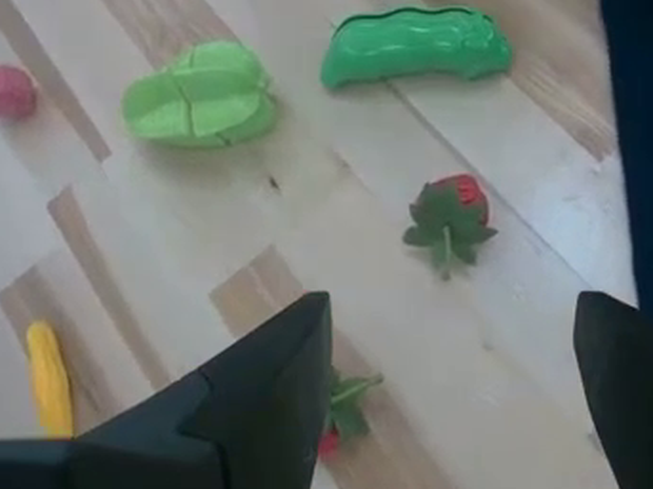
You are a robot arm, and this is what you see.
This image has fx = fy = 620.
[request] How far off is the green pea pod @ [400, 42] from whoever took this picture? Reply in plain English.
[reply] Looks like 29.3 centimeters.
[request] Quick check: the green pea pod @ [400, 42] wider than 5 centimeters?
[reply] No
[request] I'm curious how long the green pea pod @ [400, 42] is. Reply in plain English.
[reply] 8.5 centimeters or so.
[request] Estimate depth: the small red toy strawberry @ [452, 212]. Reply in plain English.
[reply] 25.6 centimeters.
